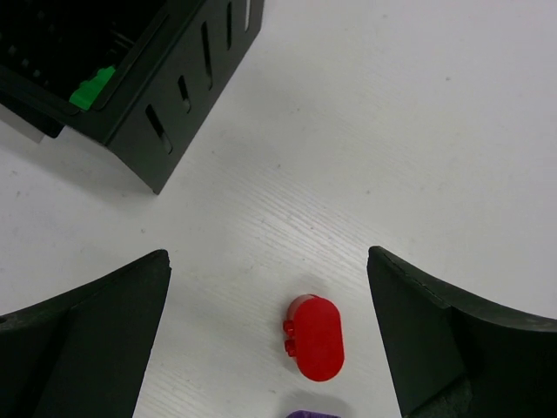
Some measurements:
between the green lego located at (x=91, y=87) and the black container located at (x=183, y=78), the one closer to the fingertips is the black container.
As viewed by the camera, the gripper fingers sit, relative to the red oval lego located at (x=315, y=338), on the left.
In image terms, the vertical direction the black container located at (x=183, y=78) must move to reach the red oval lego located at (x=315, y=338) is down.
